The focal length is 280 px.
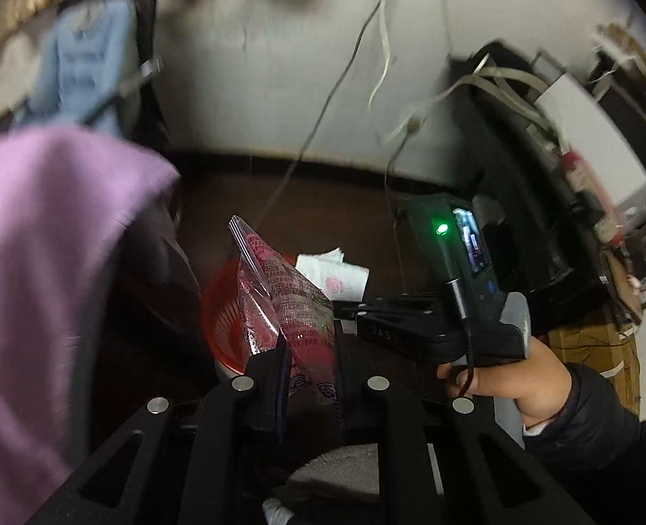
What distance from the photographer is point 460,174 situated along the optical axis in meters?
1.107

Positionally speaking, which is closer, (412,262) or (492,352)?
(492,352)

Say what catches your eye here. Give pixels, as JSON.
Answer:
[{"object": "tissue", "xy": [334, 272]}, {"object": "red mesh bin", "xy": [221, 319]}, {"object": "purple tablecloth", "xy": [32, 279]}]

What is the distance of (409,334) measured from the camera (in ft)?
0.501

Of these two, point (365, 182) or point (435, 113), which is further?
point (365, 182)

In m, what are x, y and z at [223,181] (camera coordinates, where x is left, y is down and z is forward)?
(0.401, -0.332, 1.045)

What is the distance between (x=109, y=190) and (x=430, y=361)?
0.206 metres

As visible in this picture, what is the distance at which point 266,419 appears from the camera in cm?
6.4

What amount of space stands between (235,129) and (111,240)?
91.1 cm

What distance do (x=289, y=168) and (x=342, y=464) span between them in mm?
1034

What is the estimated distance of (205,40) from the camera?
563 mm

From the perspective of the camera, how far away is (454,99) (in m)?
0.769

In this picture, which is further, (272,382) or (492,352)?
(492,352)

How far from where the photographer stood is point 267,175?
3.606 ft

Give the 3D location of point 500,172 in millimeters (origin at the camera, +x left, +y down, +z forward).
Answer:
(-399, -201, 507)

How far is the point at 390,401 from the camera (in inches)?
2.67

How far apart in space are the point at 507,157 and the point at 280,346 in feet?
2.059

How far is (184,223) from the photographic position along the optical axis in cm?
91.4
